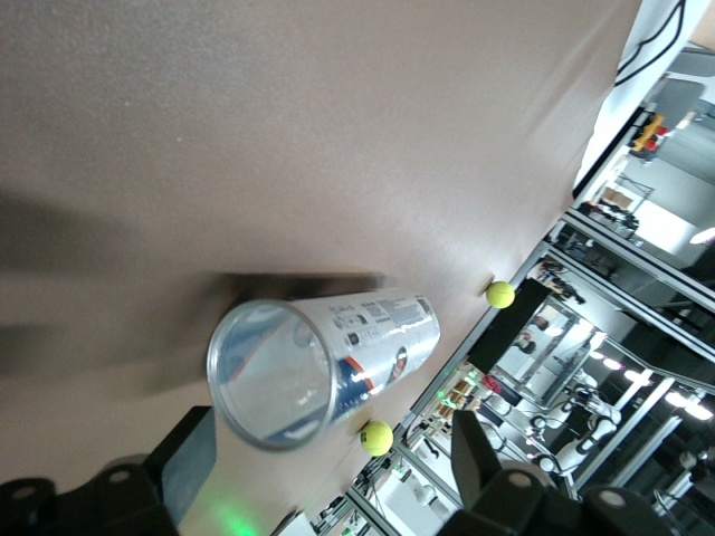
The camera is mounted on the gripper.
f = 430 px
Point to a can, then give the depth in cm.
(318,363), 22 cm

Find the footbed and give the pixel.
I'd need a view that shows the footbed, and this one doesn't.

